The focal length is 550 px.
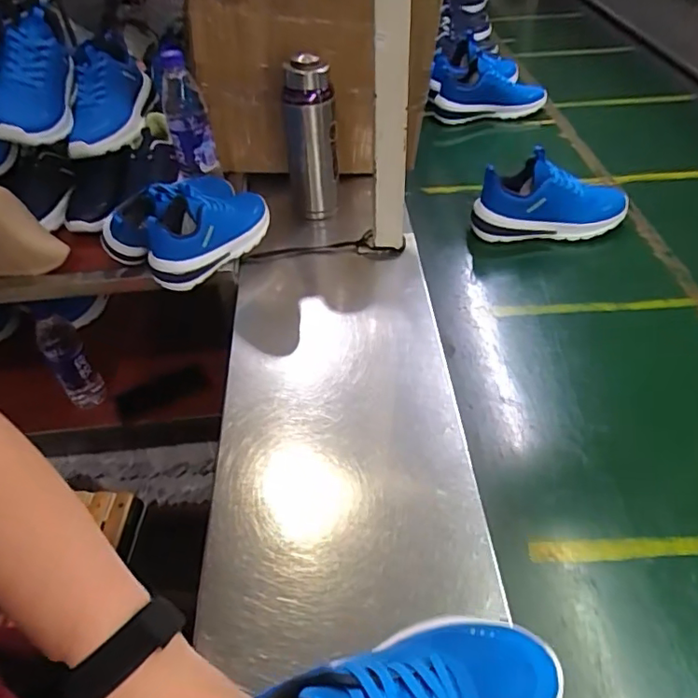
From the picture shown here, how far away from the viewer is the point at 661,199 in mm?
1048

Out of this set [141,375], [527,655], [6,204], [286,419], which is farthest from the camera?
[141,375]

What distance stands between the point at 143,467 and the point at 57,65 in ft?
2.471

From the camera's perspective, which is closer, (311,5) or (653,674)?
(653,674)

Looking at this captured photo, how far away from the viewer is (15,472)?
310 millimetres

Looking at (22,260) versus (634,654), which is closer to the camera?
(634,654)

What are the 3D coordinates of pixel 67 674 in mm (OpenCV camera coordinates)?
(-145, 167, 288)

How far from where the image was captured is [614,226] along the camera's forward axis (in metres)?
0.886

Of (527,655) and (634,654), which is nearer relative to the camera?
(527,655)

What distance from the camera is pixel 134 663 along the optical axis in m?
0.294

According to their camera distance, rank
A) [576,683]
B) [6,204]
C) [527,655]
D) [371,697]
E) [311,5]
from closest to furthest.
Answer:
[371,697] → [527,655] → [576,683] → [6,204] → [311,5]

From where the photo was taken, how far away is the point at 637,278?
2.763 feet

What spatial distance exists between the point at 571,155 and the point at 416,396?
75.0cm

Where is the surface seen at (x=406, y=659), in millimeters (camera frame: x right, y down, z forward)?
(39, 208, 375)

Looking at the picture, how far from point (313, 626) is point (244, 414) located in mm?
235

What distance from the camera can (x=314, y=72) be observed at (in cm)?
74.4

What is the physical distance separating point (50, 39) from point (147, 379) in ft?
1.819

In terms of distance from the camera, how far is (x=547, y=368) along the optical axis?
70.3 cm

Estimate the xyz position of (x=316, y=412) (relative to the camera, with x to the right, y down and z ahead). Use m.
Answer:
(-0.037, 0.073, 0.636)

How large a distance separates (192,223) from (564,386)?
0.514 m

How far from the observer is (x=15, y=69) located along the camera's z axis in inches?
28.59

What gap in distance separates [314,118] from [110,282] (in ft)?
1.201

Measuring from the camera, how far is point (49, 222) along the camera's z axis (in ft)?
2.866
